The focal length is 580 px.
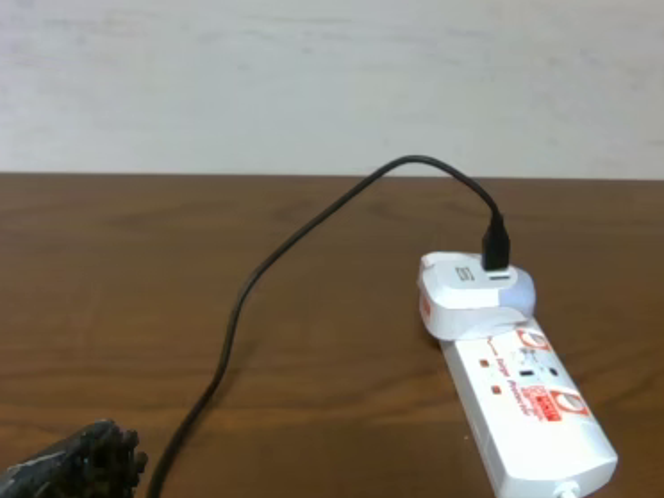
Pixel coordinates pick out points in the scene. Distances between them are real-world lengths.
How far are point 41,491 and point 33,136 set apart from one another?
1.907 feet

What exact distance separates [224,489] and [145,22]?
422mm

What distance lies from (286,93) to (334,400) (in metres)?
0.339

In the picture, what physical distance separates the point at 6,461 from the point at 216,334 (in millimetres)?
132

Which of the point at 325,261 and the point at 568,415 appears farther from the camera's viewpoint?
the point at 325,261

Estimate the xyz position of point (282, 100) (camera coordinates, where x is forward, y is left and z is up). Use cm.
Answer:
(58.1, 4.6, 14.5)

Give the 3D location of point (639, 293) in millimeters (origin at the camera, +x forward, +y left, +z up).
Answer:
(440, -249, -36)

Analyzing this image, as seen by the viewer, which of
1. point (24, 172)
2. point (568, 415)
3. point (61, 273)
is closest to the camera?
point (568, 415)

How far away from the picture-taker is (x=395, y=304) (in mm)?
425

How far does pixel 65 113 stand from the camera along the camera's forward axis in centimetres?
57.8

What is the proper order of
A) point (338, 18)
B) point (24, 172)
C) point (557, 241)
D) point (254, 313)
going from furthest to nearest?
point (24, 172)
point (338, 18)
point (557, 241)
point (254, 313)

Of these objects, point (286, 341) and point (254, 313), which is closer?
point (286, 341)

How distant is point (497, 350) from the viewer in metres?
0.338

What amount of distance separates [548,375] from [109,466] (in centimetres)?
28.4

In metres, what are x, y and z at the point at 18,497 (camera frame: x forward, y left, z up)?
(0.075, 0.038, -0.030)

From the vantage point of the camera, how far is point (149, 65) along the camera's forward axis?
1.835ft

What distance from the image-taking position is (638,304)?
16.83 inches

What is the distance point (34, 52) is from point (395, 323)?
1.338ft

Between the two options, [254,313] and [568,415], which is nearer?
[568,415]

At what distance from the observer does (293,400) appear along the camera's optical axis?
0.342m

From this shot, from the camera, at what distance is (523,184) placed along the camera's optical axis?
0.621 m

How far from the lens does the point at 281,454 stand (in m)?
0.308

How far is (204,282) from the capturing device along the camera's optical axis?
1.468 ft
